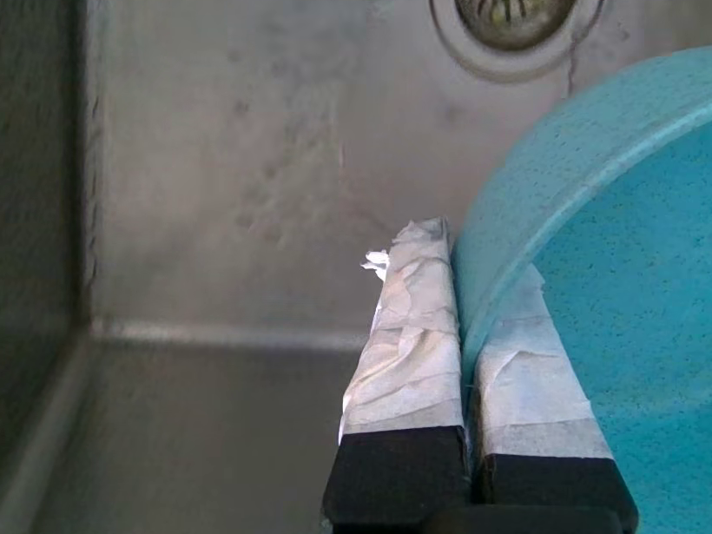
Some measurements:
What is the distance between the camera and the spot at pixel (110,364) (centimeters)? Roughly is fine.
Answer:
37 cm
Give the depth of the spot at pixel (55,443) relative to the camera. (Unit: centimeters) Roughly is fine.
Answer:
32 cm
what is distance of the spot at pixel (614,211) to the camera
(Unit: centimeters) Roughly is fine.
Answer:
15 cm
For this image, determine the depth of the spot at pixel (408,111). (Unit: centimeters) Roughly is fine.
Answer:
38 cm
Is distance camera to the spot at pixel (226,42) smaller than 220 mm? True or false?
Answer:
False
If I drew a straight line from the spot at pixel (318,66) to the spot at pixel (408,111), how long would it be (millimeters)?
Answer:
68 mm
